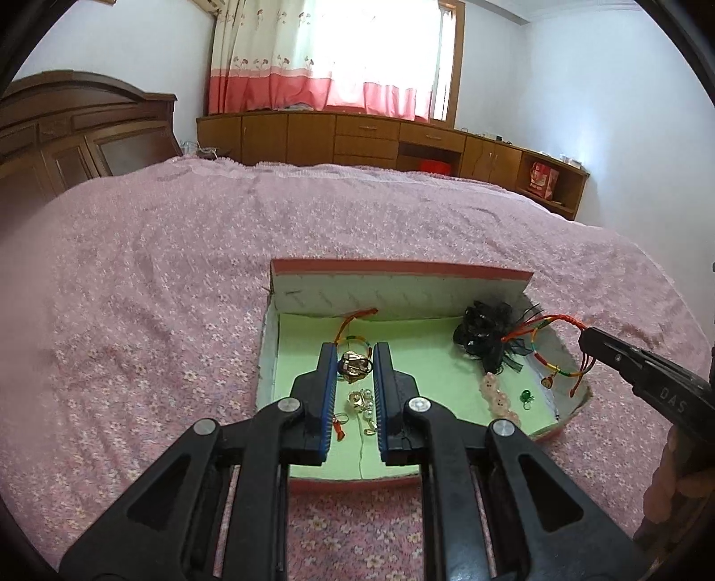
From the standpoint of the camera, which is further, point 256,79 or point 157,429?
point 256,79

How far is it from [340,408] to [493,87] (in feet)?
10.465

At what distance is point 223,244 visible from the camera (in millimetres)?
391

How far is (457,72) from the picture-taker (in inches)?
76.76

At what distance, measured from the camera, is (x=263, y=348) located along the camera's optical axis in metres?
0.192

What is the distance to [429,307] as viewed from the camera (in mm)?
275

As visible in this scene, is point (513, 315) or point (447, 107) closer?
point (513, 315)

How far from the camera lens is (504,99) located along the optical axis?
2.093 meters

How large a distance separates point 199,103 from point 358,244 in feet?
7.307

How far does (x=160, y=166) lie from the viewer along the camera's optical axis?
2.507 ft

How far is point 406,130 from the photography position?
6.383 feet

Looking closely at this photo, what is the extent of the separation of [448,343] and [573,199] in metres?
2.281

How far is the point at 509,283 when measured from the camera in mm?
262

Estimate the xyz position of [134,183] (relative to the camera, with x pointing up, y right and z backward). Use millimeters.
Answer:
(280, -599, -535)

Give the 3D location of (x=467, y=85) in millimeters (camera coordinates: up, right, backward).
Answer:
(2005, 1146, -2036)

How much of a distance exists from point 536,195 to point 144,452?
2.428m

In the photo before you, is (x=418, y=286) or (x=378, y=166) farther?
(x=378, y=166)

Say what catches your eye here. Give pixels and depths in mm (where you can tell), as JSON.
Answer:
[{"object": "braided cord bracelet", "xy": [548, 353]}, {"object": "box", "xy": [402, 271], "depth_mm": 243}]
